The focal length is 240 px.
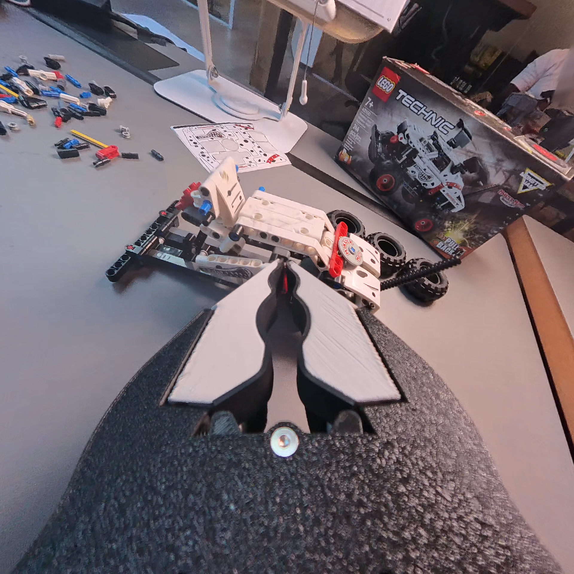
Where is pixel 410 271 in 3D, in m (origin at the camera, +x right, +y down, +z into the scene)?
(0.144, -0.019, 0.281)

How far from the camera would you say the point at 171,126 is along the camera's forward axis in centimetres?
32.6

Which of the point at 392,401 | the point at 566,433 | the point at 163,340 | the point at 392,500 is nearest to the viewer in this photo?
the point at 392,500

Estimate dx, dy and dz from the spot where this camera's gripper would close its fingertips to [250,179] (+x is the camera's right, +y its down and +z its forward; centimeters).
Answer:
(-4.8, -12.8, 16.6)

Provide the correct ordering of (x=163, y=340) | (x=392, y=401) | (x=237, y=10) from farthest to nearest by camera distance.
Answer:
(x=237, y=10) → (x=163, y=340) → (x=392, y=401)

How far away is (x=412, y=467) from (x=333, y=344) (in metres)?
0.038

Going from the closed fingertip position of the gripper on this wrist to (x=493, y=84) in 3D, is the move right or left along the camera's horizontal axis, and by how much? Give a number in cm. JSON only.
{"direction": "right", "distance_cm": 196.7}

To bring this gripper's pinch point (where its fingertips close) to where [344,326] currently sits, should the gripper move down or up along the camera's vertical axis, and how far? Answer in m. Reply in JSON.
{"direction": "down", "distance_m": 0.029}

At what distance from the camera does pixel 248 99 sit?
437 mm

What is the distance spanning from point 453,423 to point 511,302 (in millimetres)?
409

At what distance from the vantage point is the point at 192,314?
19.5cm

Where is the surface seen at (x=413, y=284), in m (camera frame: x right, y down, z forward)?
(0.146, -0.003, 0.278)

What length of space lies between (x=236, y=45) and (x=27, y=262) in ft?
12.498

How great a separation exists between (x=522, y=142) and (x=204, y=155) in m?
0.370

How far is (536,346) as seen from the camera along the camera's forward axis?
31.0 centimetres

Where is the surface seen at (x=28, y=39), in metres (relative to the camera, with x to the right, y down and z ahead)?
(-0.355, -0.340, 0.331)

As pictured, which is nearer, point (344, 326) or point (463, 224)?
point (344, 326)

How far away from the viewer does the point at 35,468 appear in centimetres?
12.4

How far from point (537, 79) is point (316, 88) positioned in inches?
80.89

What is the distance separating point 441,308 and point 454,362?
0.068 m

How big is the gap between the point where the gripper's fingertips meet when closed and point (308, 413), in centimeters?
11.3

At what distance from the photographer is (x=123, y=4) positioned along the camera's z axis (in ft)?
7.638

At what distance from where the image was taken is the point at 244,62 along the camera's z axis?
253.5 cm

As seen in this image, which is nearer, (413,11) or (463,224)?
(463,224)

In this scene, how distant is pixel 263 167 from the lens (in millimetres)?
341

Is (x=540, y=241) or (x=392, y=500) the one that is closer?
(x=392, y=500)

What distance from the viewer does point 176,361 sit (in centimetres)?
7.4
